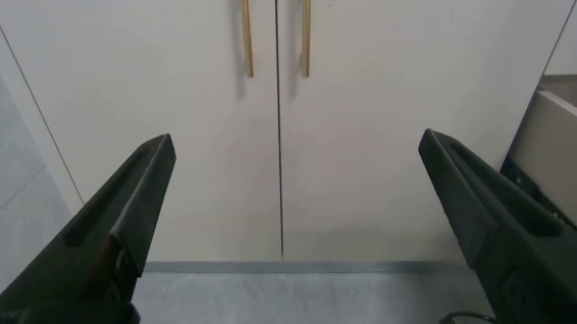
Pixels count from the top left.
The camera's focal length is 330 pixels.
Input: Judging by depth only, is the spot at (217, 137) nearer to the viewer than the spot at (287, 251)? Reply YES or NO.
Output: YES.
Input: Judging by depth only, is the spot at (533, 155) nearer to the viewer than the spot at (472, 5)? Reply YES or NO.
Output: NO.
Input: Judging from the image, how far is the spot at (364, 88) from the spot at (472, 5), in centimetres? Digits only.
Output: 17.6
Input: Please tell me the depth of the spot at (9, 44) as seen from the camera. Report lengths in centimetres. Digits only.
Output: 45.0
